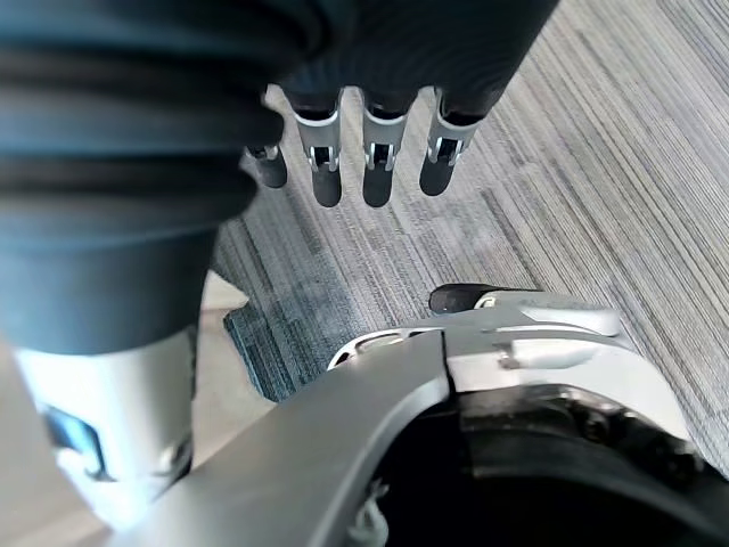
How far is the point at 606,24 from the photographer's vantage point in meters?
0.512

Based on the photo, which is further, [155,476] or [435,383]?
[435,383]

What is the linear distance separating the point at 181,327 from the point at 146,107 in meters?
0.035

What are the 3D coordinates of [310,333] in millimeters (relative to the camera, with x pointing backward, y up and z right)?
(-599, -81, -79)

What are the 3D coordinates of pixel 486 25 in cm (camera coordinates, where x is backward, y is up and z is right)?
(-6.4, 4.9, 2.5)

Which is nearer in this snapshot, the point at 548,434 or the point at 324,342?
the point at 548,434

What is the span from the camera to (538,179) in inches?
20.71

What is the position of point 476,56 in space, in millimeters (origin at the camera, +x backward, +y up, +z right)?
(-72, 48, 25)

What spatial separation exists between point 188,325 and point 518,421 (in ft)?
0.268

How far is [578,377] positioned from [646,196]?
21.08 inches

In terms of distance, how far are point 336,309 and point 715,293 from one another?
0.537 meters

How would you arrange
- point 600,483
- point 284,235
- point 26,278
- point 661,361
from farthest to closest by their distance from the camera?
point 284,235
point 661,361
point 600,483
point 26,278

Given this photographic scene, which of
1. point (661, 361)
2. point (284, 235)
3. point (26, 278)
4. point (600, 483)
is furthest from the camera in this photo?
point (284, 235)

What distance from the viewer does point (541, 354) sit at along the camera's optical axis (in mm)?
114

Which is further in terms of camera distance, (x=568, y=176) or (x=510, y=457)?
(x=568, y=176)

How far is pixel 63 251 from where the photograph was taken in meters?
0.047

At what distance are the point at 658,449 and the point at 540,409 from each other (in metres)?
0.029

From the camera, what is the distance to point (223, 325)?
0.640m

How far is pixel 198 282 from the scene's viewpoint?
0.202 feet

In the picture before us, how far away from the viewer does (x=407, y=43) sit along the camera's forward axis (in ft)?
0.215

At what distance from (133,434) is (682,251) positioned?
64.5 centimetres

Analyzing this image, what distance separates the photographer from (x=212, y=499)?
2.62 inches

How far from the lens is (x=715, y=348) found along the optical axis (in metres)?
0.449
